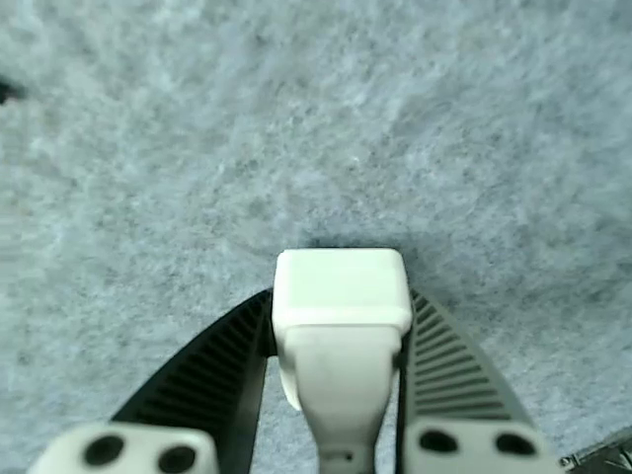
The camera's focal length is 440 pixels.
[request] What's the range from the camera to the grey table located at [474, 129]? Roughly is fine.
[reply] The camera's distance to the grey table located at [474, 129] comes out to 9 cm.
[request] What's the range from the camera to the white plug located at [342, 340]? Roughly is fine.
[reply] The camera's distance to the white plug located at [342, 340] comes out to 10 cm.
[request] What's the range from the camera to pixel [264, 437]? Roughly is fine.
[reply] The camera's distance to pixel [264, 437] comes out to 17 cm.
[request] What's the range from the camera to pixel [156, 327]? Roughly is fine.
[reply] The camera's distance to pixel [156, 327] comes out to 13 cm.
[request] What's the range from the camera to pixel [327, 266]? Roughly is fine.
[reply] The camera's distance to pixel [327, 266] comes out to 10 cm.
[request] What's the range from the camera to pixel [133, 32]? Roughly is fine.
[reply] The camera's distance to pixel [133, 32] comes out to 8 cm.
